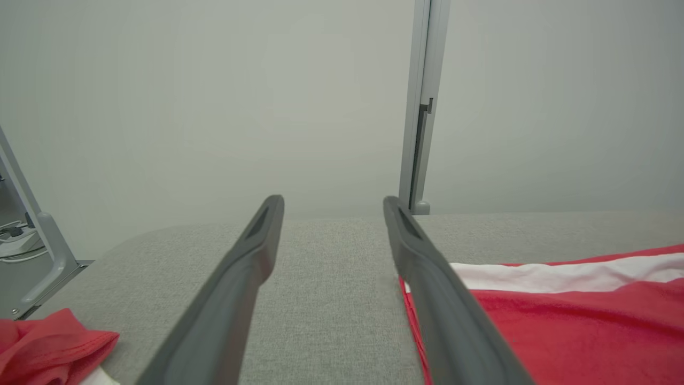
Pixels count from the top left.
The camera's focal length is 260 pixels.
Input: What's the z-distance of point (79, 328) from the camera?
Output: Approximately 207 millimeters
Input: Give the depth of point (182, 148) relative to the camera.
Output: Approximately 612 millimeters
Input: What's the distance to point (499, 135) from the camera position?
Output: Approximately 612 millimeters
